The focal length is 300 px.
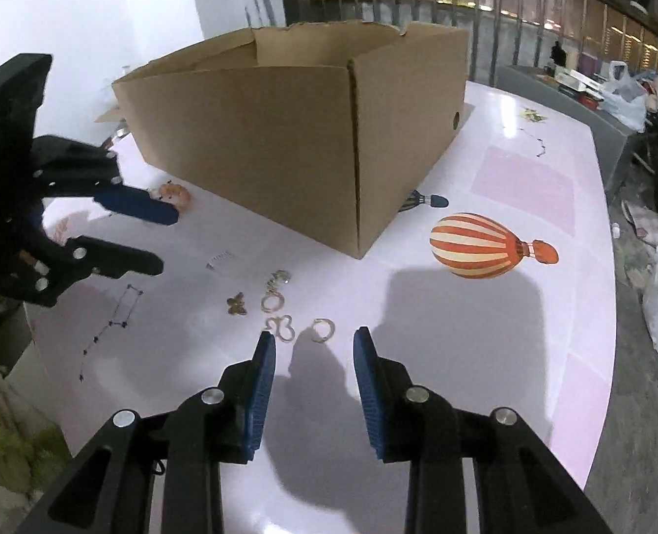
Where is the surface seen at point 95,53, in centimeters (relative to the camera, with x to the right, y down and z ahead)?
(-115.9, -109.7, 87.6)

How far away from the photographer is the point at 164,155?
248 mm

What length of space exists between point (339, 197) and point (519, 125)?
1.010 ft

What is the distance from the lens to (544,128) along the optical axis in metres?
0.29

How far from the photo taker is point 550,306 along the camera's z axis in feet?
0.49

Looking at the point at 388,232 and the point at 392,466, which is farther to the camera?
the point at 388,232

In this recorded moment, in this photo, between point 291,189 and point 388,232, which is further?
point 388,232

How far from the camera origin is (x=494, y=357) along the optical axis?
0.446 feet

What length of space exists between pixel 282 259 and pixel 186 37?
143.5 cm

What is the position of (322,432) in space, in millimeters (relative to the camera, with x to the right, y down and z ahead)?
(-2, 75, 122)

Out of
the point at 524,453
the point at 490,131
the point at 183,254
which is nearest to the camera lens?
the point at 524,453

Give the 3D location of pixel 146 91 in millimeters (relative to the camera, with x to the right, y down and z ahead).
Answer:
(-144, -142, 179)

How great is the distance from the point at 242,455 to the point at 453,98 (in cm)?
28.4

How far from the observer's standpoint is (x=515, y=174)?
23.0cm

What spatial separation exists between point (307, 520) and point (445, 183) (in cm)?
24.2

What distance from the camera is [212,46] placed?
0.958ft

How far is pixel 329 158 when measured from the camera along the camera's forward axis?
134 millimetres

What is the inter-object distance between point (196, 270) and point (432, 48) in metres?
0.21

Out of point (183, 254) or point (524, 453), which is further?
point (183, 254)

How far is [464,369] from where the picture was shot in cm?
13.5

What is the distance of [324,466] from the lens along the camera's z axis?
112 mm

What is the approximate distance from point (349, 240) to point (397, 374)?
0.10m

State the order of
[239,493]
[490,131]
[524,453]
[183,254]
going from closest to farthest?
[524,453]
[239,493]
[183,254]
[490,131]
